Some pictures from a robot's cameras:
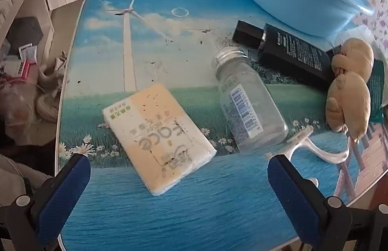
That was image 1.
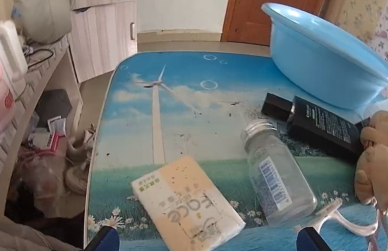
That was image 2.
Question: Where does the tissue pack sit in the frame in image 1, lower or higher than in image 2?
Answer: higher

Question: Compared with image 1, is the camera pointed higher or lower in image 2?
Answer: higher

